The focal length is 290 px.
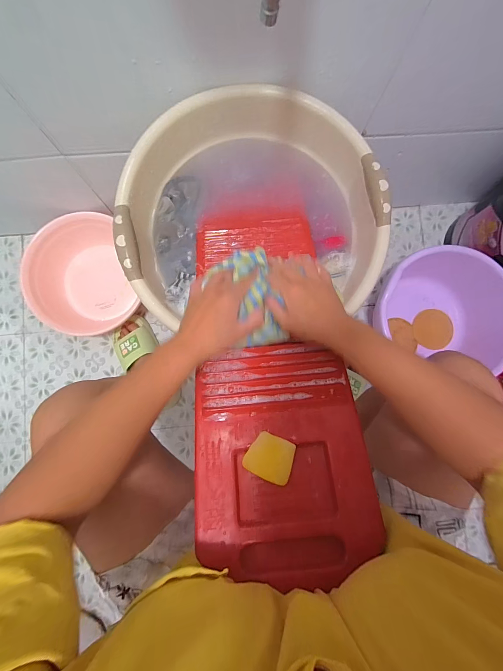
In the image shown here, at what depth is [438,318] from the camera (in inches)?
34.53

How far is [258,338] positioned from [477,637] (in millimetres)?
295

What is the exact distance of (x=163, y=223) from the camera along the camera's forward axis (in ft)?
1.685

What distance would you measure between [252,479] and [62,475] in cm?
19.2

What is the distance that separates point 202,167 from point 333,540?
0.592m

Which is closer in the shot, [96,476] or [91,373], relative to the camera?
[96,476]

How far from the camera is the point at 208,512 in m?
0.309

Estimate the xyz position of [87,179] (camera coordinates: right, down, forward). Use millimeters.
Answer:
(-375, -356, 671)

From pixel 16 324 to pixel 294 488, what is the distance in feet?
3.104

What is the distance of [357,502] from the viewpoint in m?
0.309

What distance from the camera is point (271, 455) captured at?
13.17 inches

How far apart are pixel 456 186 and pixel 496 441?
3.202ft

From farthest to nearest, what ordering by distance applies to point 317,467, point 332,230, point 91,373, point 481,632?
point 91,373
point 332,230
point 317,467
point 481,632

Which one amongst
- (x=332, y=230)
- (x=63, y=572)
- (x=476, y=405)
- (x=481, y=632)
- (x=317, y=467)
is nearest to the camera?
(x=481, y=632)

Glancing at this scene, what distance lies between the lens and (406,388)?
30.3 centimetres

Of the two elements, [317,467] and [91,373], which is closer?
[317,467]

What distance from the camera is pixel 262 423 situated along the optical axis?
35.1 centimetres

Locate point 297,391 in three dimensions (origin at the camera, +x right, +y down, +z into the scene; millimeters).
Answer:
(58, 71, 366)

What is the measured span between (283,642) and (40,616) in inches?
6.33

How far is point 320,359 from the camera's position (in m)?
0.384

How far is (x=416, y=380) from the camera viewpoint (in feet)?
0.978

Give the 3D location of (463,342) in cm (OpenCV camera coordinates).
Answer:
(62.2, 2.2, 85.1)

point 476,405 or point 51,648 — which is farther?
point 476,405
